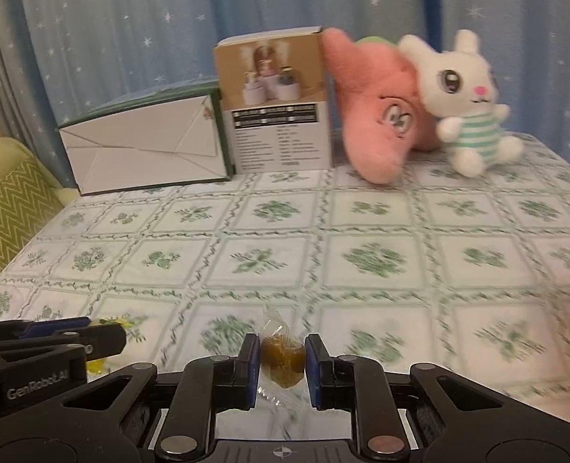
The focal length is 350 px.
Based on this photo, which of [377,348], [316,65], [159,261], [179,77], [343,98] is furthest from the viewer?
[179,77]

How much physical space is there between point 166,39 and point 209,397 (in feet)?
2.914

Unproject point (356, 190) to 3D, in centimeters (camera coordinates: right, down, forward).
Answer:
(8.3, -4.9, 41.1)

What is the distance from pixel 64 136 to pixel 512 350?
0.626m

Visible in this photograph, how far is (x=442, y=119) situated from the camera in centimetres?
39.9

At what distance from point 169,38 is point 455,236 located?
30.76 inches

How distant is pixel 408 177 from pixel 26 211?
1138 mm

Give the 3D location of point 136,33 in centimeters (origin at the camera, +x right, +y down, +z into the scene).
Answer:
(-38.4, -52.7, 76.8)

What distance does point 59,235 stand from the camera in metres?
0.431

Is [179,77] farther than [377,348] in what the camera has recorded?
Yes

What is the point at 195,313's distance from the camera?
27.8 centimetres

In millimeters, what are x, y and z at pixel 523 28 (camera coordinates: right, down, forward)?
(419, -370, 442)

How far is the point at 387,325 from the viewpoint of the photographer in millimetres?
241

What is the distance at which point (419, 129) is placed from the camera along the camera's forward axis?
439 millimetres

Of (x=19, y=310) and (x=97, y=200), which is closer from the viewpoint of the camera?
(x=19, y=310)

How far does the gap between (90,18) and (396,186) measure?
3.283 ft

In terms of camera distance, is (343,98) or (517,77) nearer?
(343,98)

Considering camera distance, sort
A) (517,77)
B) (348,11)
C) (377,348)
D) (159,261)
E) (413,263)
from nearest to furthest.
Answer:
(377,348) → (413,263) → (159,261) → (517,77) → (348,11)

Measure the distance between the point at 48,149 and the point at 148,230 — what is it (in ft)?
3.672

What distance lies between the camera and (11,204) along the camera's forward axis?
0.908 metres

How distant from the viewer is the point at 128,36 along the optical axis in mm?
785

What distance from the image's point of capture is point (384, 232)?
332mm

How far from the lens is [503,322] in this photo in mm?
222
